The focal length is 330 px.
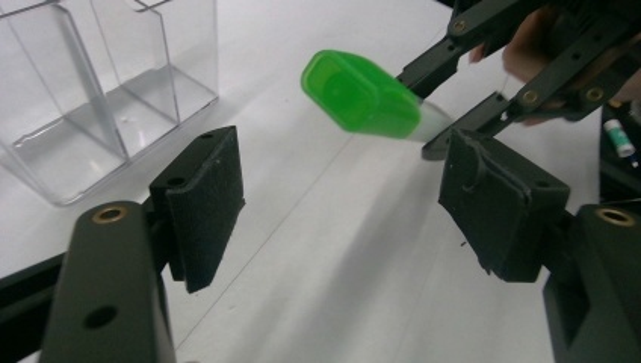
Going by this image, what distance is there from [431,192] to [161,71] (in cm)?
19.5

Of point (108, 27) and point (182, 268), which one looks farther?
point (108, 27)

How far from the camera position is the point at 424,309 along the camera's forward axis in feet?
0.617

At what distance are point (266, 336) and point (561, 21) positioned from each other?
0.218m

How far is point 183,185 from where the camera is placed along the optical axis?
7.5 centimetres

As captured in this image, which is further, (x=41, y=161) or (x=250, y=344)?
(x=41, y=161)

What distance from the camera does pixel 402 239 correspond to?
0.696 ft

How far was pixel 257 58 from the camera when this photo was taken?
287mm

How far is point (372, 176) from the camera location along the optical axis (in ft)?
0.780

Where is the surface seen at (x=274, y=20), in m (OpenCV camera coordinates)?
(-0.046, -0.162, 0.327)

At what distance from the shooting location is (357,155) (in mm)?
247

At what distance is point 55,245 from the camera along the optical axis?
0.165 meters

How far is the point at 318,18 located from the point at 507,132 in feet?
0.734

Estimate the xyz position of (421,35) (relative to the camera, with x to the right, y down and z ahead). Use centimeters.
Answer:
(11.6, -16.9, 37.8)

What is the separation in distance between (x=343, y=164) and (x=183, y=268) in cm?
16.9

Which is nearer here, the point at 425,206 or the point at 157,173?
the point at 157,173

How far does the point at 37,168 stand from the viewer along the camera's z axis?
7.18 inches
